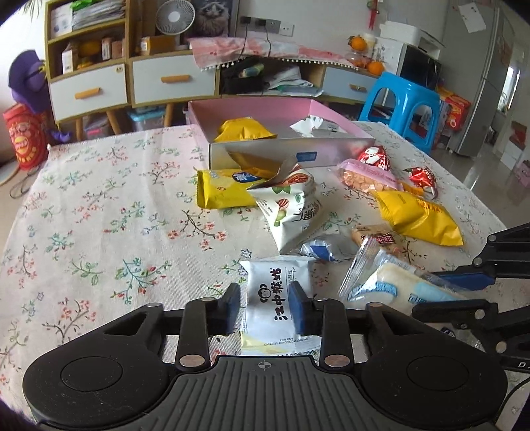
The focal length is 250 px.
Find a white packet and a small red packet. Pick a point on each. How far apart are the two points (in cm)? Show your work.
White packet: pixel (291, 208), depth ≈ 20.4 cm
Small red packet: pixel (374, 156), depth ≈ 32.1 cm
Offset across the image ≈ 16.1 cm
Depth offset = 32.1 - 20.4 = 11.7 cm
Distance = √(offset across the image² + depth offset²) = √(16.1² + 11.7²) = 19.9 cm
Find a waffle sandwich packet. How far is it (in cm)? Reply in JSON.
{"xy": [376, 277], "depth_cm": 15.1}
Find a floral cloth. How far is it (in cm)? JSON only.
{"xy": [111, 234], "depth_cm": 20.9}
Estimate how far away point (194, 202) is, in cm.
25.6
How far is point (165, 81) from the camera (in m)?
0.833
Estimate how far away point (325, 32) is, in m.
1.109
